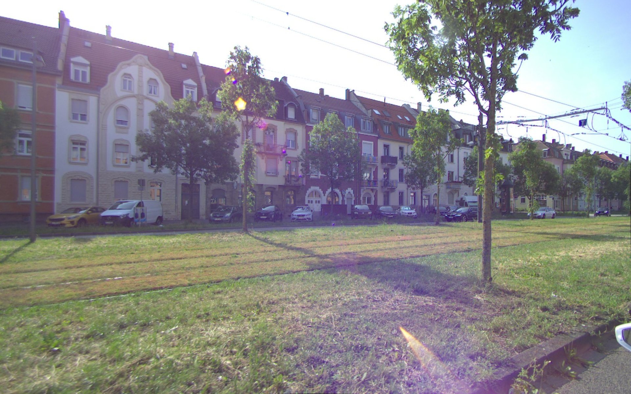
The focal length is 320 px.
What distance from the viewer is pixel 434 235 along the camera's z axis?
14.0 meters

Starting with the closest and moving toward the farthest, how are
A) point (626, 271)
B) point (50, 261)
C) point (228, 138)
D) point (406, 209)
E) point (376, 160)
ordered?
point (626, 271) < point (50, 261) < point (228, 138) < point (406, 209) < point (376, 160)

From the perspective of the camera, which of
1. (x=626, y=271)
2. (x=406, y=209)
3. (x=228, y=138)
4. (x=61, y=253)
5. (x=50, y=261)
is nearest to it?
(x=626, y=271)

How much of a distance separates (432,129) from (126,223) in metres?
19.5

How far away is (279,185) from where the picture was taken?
124ft

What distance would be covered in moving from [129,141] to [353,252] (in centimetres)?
2834

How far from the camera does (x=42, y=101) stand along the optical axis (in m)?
26.4

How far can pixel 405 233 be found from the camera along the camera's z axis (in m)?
14.6

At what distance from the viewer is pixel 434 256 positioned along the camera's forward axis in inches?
337

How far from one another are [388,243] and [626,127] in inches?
825

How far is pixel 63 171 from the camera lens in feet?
89.1

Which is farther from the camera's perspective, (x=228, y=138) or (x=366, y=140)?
(x=366, y=140)

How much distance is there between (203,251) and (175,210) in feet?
82.4

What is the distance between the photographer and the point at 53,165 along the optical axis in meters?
26.8

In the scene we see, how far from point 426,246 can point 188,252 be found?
7195mm

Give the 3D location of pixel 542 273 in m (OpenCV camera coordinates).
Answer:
(4.31, 1.36, 6.21)

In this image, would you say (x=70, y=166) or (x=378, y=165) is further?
(x=378, y=165)

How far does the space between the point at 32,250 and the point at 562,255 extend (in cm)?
1398

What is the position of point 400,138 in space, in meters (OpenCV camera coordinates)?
(12.43, -8.89, 48.70)

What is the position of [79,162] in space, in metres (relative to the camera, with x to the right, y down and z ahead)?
(-20.44, -3.04, 27.74)

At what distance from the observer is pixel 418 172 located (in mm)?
37358

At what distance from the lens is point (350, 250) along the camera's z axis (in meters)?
9.82

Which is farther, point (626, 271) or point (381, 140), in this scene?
point (381, 140)
